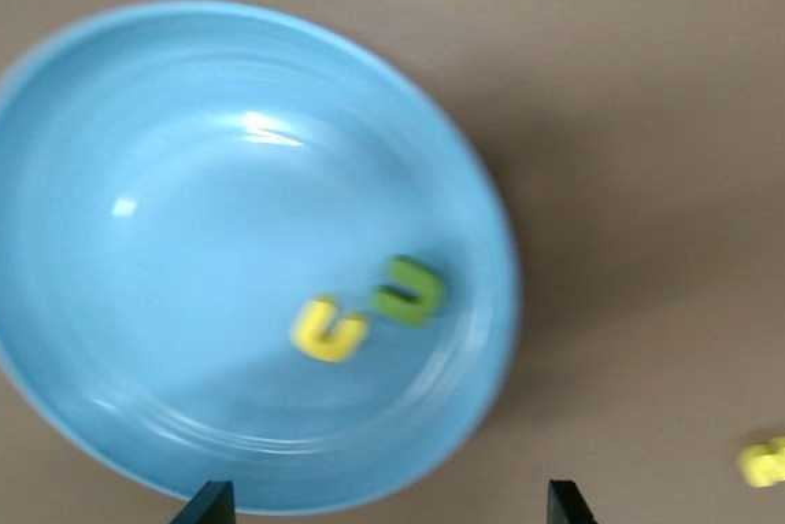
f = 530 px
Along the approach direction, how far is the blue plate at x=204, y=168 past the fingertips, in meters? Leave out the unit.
0.036
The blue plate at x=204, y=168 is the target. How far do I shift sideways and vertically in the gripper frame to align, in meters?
0.070 left / 0.104 up
